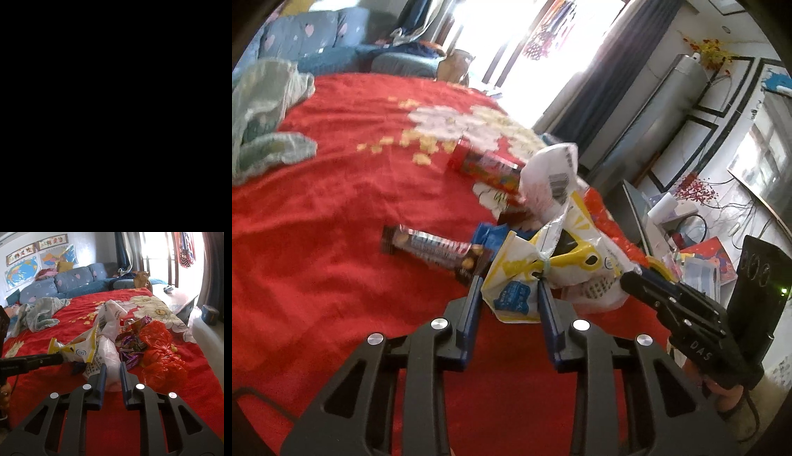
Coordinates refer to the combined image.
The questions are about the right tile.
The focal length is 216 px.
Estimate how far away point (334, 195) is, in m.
0.13
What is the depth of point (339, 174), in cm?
14.9
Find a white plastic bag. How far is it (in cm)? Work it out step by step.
Pixel: (550, 172)
Endpoints: (519, 185), (577, 183)
Apparent size = sqrt((577 - 519)^2 + (185 - 183)^2) = 58 px
Real size: about 5.2 cm
Distance = focal length * real size / apparent size = 216 * 5.2 / 58 = 19.4 cm
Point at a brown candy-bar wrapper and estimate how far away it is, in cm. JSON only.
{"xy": [432, 247], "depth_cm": 13.6}
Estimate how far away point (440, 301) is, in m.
0.13
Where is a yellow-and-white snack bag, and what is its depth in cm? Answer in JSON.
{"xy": [523, 281], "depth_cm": 11.3}
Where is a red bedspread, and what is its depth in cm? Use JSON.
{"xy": [337, 218], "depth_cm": 12.4}
